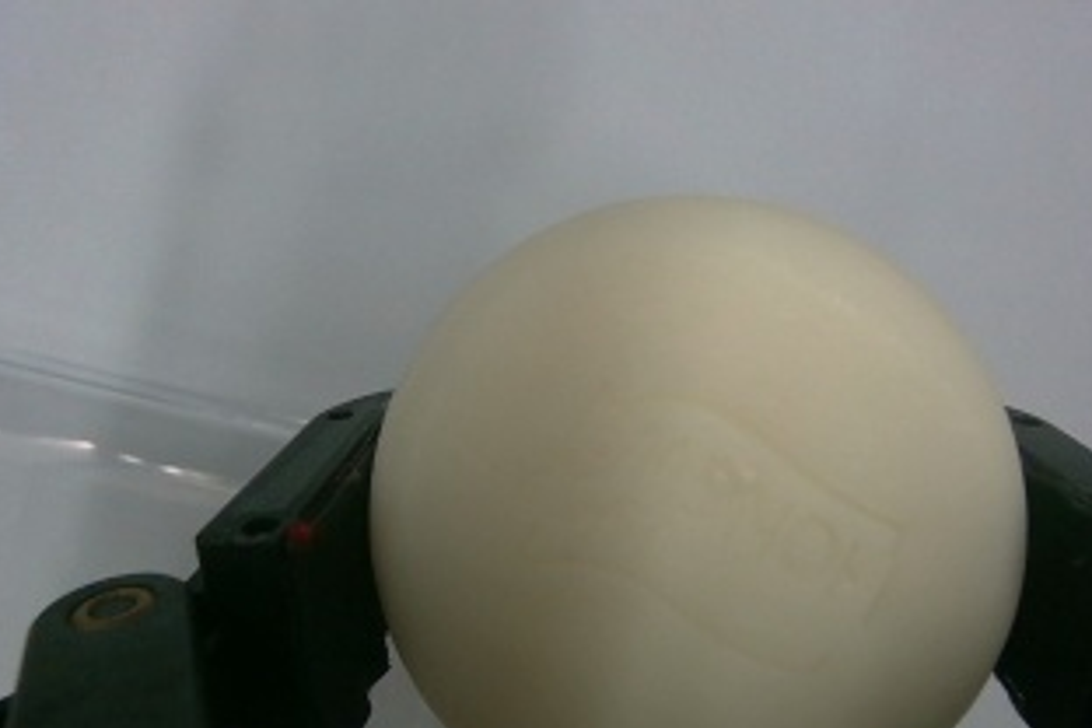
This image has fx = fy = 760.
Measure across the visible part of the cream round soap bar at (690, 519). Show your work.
Actual size ≈ 6.6 cm
Edge pixels: (372, 519), (1023, 519)
Size in pixels = 1023 - 372 = 651 px
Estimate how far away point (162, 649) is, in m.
0.061
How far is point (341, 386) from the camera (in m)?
0.146
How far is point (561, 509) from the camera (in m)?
0.069
